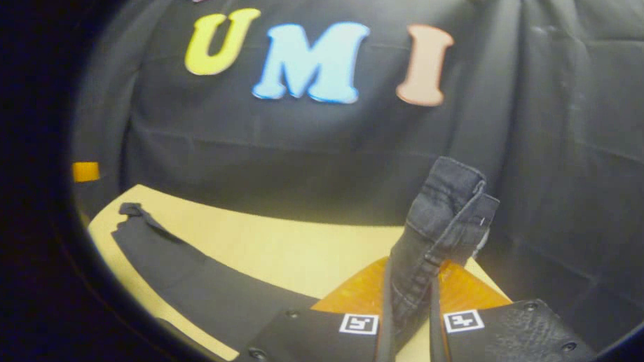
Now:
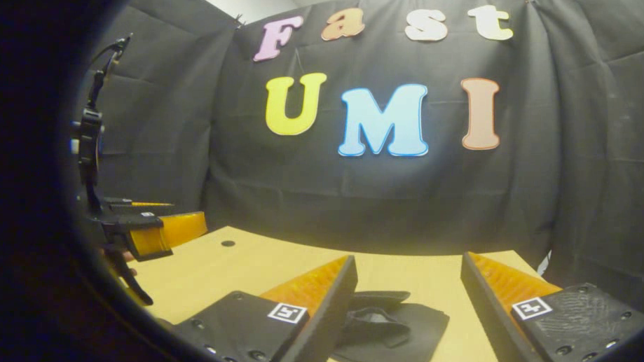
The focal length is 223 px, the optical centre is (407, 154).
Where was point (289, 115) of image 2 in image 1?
[210, 53]
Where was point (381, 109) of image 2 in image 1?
[310, 47]
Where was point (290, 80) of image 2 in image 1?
[221, 17]
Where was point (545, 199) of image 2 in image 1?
[485, 170]
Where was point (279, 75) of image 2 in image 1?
[212, 13]
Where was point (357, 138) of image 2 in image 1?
[276, 78]
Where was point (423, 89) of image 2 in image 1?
[364, 30]
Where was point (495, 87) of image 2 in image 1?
[447, 39]
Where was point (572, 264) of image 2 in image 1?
[512, 249]
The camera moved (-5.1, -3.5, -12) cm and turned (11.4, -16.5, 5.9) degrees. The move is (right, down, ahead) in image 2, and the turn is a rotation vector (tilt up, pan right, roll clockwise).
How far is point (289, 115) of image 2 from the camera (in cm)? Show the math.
Same point in image 1: (210, 53)
Lens distortion: too large to triangulate
Estimated depth ≈ 87.8 cm
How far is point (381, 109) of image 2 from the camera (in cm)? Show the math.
Same point in image 1: (310, 47)
Lens distortion: too large to triangulate
Estimated depth ≈ 83.9 cm
